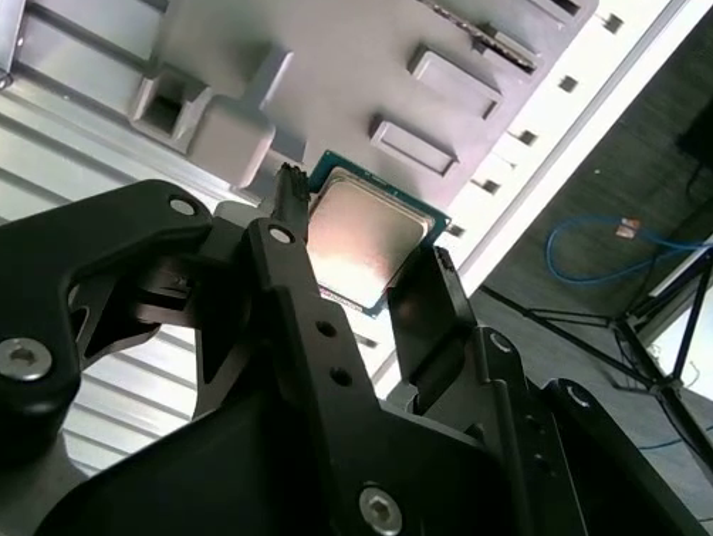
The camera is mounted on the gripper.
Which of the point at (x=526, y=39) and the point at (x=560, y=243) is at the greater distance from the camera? The point at (x=560, y=243).
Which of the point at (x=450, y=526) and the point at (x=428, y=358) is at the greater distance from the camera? The point at (x=428, y=358).
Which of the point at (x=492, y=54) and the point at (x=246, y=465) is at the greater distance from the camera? The point at (x=492, y=54).
